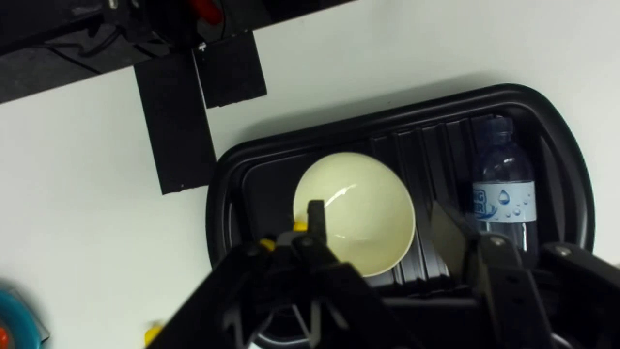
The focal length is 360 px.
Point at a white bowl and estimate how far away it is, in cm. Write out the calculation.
Location: (347, 180)
Endpoints: (310, 166), (406, 251)
Span in the image = √((406 - 310)² + (251 - 166)²) = 128 px
Real span ≈ 8.5 cm
Distance = focal length · real span / span in the image = 360 · 8.5 / 128 = 23.9 cm
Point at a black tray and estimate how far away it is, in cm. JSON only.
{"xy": [418, 137], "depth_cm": 25.5}
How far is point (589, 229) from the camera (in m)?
0.228
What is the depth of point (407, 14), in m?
0.257
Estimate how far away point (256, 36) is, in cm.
27.0
